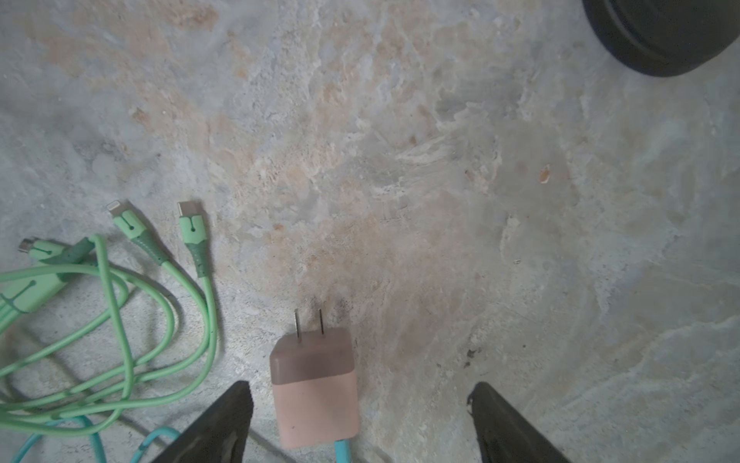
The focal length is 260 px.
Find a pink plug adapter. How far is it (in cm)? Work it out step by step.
Location: (312, 360)
Endpoints: (272, 382), (355, 371)
Span in pixels = sqrt((355 - 272)**2 + (382 - 371)**2) = 84 px
True span ~ 4.1 cm
Distance = focal length * true span / span in pixels = 260 * 4.1 / 84 = 12.7 cm
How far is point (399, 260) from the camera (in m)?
0.160
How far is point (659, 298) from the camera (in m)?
0.178
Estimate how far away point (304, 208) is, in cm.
15.4
